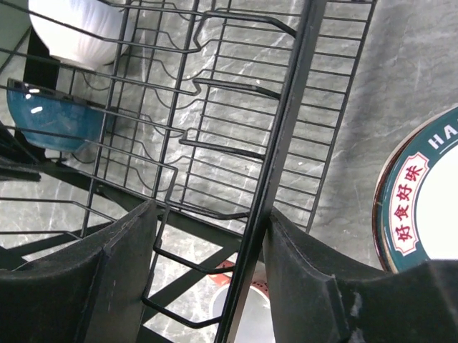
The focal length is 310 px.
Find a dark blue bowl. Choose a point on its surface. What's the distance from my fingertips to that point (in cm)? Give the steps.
Where the fingertips would meet: pixel (208, 209), depth ≈ 14.9 cm
Dark blue bowl: pixel (49, 111), depth ≈ 35.5 cm
Forward = object depth - fingertip depth = 35.5 - 14.9 = 20.6 cm
Right of the fingertips ≈ -19.1 cm
Down from the fingertips ≈ -8.6 cm
Straight-line distance = √(forward² + right² + down²) = √(20.6² + (-19.1)² + (-8.6)²) = 29.4 cm
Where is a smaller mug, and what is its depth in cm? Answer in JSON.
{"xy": [255, 329], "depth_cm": 36.5}
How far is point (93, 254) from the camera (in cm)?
8.2
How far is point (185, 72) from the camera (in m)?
0.402
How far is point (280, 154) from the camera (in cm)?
12.9
